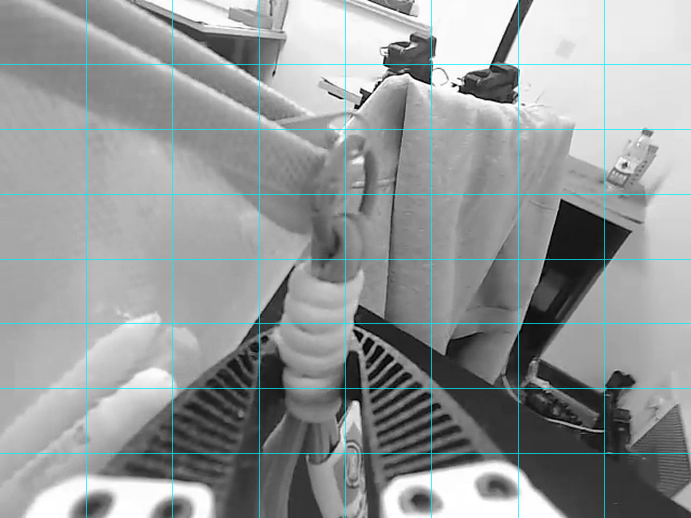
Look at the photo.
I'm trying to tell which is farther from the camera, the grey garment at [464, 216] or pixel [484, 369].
pixel [484, 369]

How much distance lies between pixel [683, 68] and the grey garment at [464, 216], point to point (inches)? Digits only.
56.2

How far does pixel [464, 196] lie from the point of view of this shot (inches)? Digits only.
25.9

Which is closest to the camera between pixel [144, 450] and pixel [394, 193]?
pixel [144, 450]

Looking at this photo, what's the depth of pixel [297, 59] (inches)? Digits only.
100.4

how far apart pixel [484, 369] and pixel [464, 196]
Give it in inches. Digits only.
13.7

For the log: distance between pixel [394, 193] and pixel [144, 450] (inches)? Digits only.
21.0

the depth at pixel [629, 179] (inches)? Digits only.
68.9

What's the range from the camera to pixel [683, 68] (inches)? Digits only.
62.8

